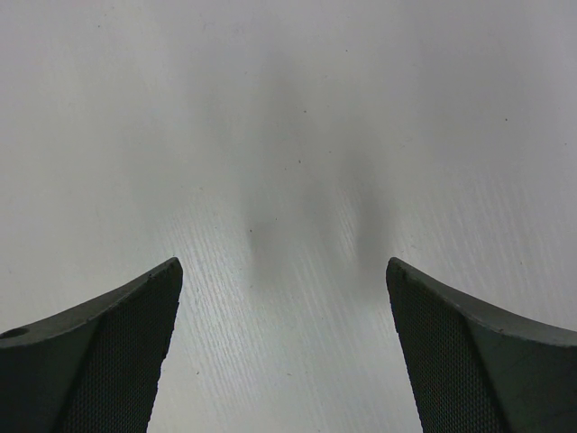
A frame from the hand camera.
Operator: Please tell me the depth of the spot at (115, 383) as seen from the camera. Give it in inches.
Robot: Around 3.6 inches.
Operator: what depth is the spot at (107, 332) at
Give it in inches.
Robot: 3.5 inches or so.
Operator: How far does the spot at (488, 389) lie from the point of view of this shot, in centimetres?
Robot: 7.3 centimetres, roughly.
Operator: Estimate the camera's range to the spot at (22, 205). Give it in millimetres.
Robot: I'd estimate 217 millimetres.
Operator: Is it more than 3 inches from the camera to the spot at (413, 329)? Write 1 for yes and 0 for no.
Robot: 1
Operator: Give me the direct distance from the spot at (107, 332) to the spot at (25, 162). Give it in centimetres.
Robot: Estimated: 18.4 centimetres.
